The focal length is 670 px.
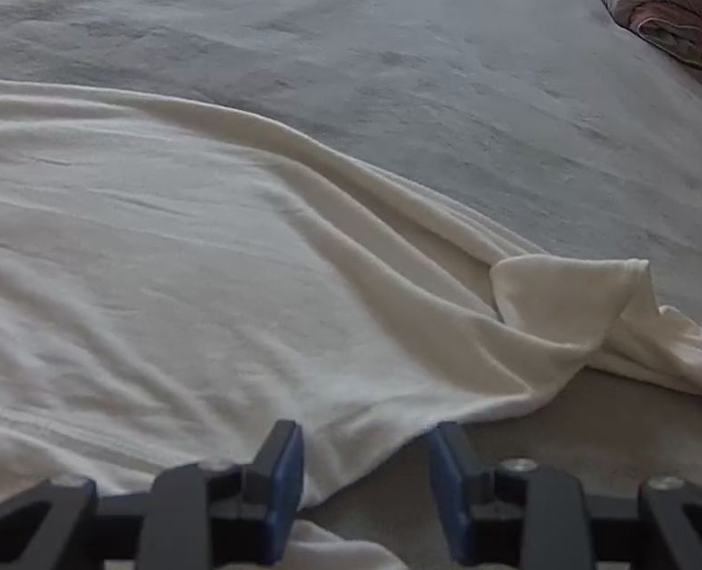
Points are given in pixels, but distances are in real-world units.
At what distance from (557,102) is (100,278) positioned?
1.293ft

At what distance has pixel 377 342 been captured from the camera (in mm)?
222

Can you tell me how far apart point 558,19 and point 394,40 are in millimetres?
375

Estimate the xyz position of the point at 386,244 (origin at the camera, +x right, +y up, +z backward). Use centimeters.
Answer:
(1.4, 1.6, -26.2)

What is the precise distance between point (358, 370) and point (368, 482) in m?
0.040

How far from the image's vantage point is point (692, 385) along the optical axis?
263mm

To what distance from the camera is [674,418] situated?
251 mm

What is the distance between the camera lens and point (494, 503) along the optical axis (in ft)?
0.344

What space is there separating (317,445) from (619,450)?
0.116m

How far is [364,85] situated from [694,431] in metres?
0.252

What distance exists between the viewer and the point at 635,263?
0.816 ft

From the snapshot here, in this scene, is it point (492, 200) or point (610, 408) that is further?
point (492, 200)

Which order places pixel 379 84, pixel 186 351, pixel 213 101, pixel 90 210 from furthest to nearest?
pixel 379 84 > pixel 213 101 > pixel 90 210 > pixel 186 351

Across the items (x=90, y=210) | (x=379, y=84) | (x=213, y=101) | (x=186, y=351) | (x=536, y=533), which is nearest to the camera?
(x=536, y=533)

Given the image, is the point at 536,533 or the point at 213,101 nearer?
the point at 536,533

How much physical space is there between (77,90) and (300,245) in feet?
0.406

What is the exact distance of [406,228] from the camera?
27.5 centimetres

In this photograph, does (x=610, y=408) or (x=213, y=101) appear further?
(x=213, y=101)

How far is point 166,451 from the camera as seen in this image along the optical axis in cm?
16.4

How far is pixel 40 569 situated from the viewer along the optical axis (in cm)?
6.8

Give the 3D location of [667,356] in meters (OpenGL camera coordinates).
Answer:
(0.130, -0.030, -0.254)

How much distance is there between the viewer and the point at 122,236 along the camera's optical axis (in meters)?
0.214

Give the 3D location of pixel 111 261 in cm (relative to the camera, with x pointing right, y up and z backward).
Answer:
(-7.6, 0.7, -20.4)
